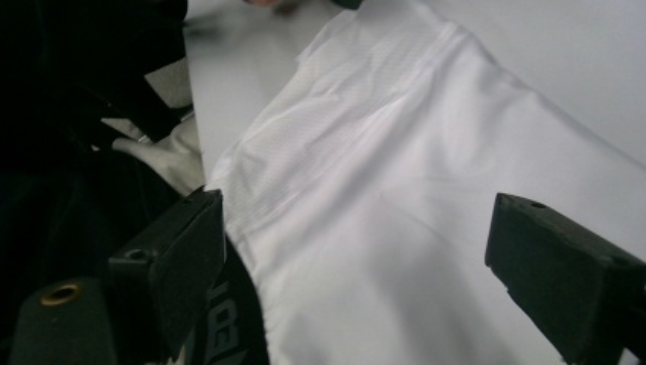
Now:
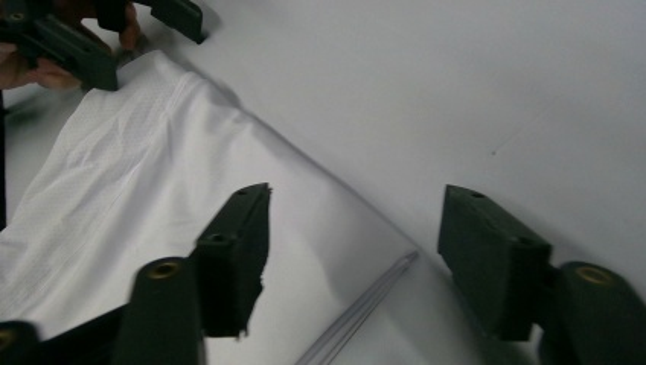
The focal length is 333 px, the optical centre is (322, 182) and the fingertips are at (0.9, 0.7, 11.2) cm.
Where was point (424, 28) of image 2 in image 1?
out of view
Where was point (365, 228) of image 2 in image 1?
out of view
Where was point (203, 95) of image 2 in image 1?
[473, 49]
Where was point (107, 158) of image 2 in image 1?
[354, 95]
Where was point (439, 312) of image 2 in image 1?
out of view
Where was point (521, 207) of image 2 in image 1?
out of view
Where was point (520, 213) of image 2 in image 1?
out of view
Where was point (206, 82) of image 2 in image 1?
[472, 36]
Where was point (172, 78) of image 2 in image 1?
[435, 23]
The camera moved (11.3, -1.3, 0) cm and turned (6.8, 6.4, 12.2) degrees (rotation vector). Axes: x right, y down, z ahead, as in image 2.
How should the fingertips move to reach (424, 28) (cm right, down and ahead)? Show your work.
Match in image 1: out of view, so can't triangulate
Estimated depth ≈ 15.6 cm
Right of the camera = (x - centre x) · depth / focal length = (424 - 322) · 15.6 / 333 = 4.8 cm
Down from the camera = (y - centre y) · depth / focal length = (28 - 182) · 15.6 / 333 = -7.2 cm
Offset = (right, down, depth) - fingertips = (4.8, -7.2, 15.6) - (0.9, 0.7, 11.2) = (3.9, -7.9, 4.4) cm
If I closed now, would that point be between the fingertips? no
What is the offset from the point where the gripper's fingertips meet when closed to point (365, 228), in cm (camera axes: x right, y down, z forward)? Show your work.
Match in image 1: out of view, so can't triangulate
Estimated depth ≈ 12.8 cm
Right of the camera = (x - centre x) · depth / focal length = (365 - 322) · 12.8 / 333 = 1.7 cm
Down from the camera = (y - centre y) · depth / focal length = (228 - 182) · 12.8 / 333 = 1.8 cm
Offset = (right, down, depth) - fingertips = (1.7, 1.8, 12.8) - (0.9, 0.7, 11.2) = (0.8, 1.1, 1.6) cm
If I closed now, would that point be between the fingertips? maybe
